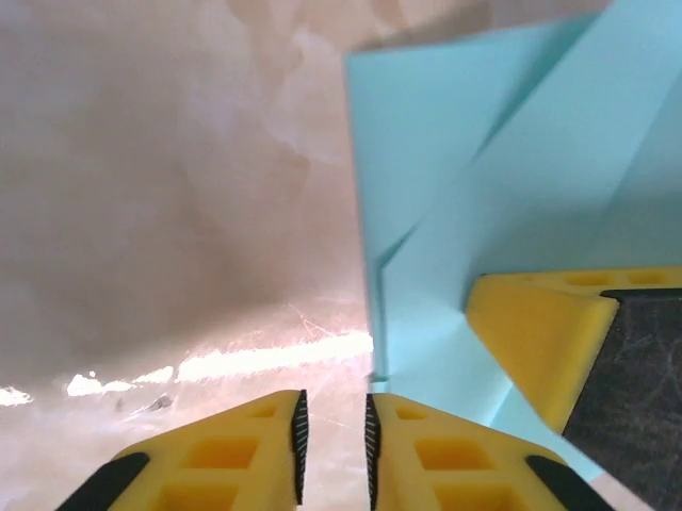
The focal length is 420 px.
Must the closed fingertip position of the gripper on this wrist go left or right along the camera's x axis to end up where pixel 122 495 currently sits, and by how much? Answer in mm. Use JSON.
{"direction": "left", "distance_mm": 28}

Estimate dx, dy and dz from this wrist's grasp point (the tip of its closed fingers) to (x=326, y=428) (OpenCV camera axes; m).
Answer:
(-0.003, 0.021, 0.043)

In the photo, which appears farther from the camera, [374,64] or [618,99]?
[618,99]

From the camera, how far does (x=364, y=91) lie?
0.369 feet

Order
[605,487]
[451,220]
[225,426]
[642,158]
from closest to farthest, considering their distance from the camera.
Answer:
[225,426]
[451,220]
[642,158]
[605,487]

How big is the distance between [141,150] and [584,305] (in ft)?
0.34

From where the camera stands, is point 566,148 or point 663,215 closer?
point 566,148

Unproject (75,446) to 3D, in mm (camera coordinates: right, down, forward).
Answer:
(-67, 48, 107)

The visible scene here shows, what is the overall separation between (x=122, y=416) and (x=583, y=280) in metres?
0.13

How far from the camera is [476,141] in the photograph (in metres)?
0.13

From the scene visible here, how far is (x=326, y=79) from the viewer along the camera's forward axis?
108 millimetres

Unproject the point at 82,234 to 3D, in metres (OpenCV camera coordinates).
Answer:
(-0.058, -0.006, 0.095)

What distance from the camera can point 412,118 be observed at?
0.12 metres

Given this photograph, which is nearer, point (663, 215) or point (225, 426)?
point (225, 426)

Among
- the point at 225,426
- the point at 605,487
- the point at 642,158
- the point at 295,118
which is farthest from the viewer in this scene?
the point at 605,487

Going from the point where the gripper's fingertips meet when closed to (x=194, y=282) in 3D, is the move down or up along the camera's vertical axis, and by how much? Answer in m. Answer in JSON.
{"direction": "up", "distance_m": 0.028}

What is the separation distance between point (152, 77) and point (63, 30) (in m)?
0.02

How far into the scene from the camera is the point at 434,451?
7.1 cm

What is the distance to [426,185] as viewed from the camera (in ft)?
0.41

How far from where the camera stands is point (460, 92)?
12.2cm

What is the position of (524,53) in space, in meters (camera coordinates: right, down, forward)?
(0.059, -0.063, 0.127)

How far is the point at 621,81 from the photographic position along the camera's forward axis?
5.68 inches

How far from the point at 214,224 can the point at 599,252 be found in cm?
14.6

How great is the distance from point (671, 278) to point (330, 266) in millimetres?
84

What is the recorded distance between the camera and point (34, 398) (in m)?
0.10

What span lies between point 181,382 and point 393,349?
6.6 cm

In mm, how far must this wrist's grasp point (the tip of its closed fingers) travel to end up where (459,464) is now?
30
